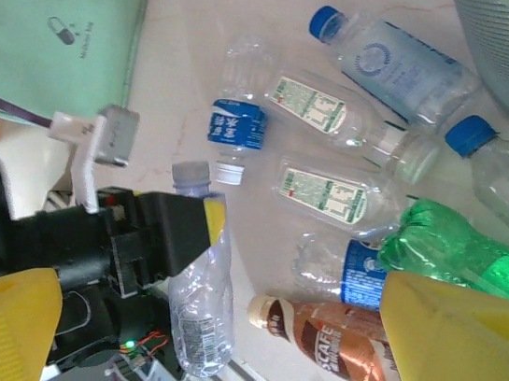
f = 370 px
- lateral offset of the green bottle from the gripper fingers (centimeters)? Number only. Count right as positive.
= 13.9
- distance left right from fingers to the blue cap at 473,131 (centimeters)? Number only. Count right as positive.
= 19.4
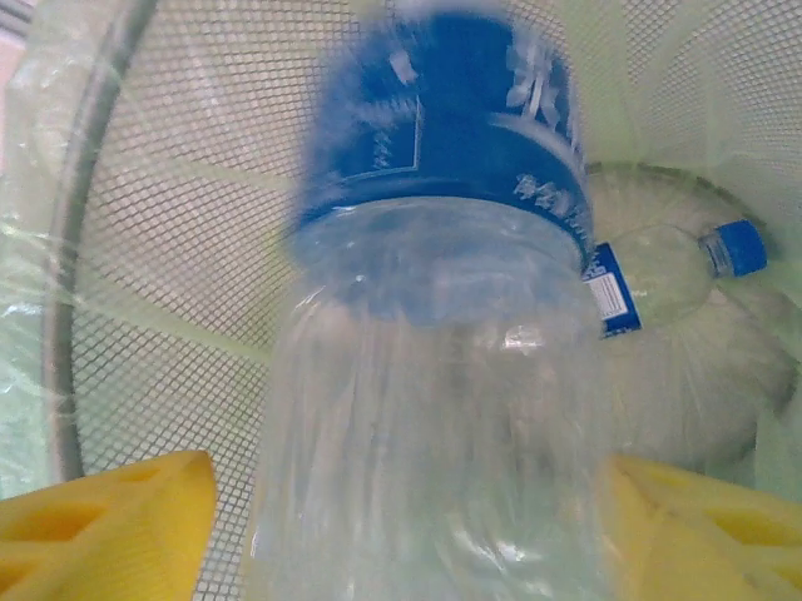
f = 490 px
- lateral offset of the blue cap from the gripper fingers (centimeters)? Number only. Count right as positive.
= 18.8
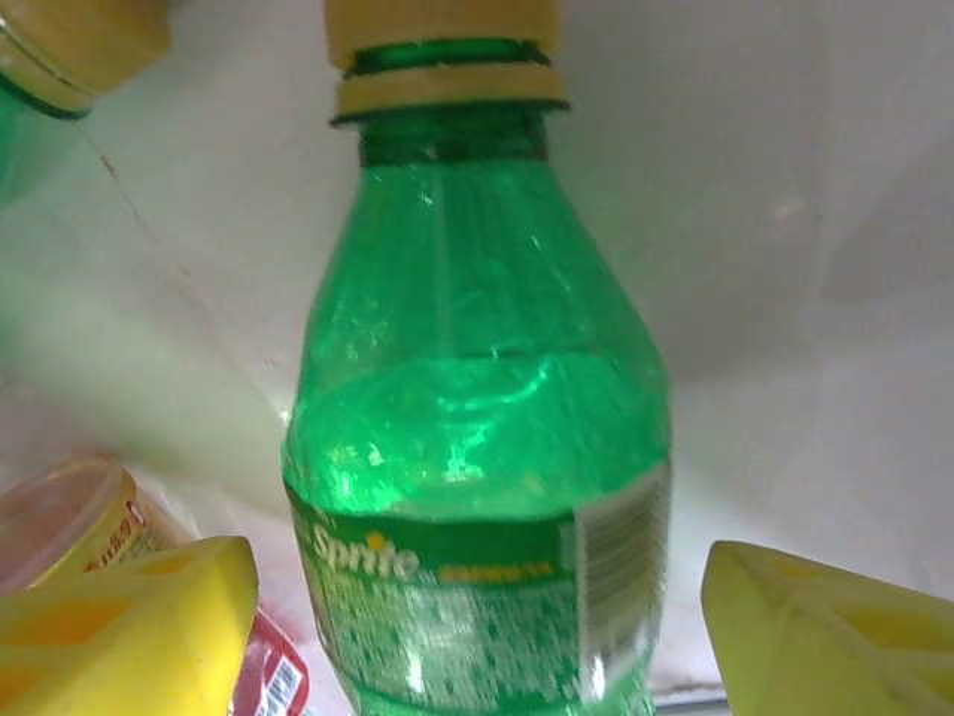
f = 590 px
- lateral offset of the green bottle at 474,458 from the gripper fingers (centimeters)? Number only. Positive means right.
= -0.1
